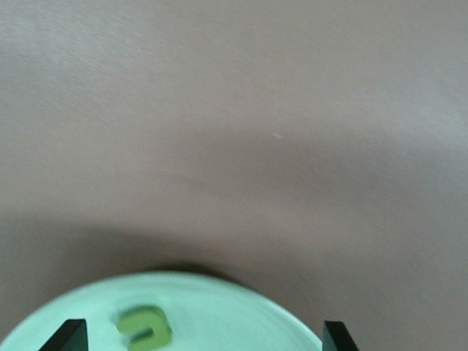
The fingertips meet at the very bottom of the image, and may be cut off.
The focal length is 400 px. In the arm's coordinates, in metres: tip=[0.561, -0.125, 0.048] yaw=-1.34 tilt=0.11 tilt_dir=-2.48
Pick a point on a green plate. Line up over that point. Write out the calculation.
Green plate: at (225, 326)
Spot straight below the gripper: (206, 294)
Offset right in the image ~ 0.010 m
Offset up in the image ~ -0.022 m
Image right, in the arm's axes = (cos(yaw), sin(yaw)) = (cos(-1.34), sin(-1.34)) = (0.229, -0.973)
Image up, in the arm's axes = (-sin(yaw), cos(yaw)) = (0.973, 0.229)
Move = offset right * image right + offset up * image up = 0.010 * (0.229, -0.973) + (-0.022) * (0.973, 0.229) = (-0.019, -0.015) m
New position = tip + move = (0.561, -0.125) + (-0.019, -0.015) = (0.542, -0.140) m
Length of the move = sqrt((-0.019)**2 + (-0.015)**2) = 0.024 m
Lined up to begin with (within 0.02 m)? 0.024 >= 0.02, so no
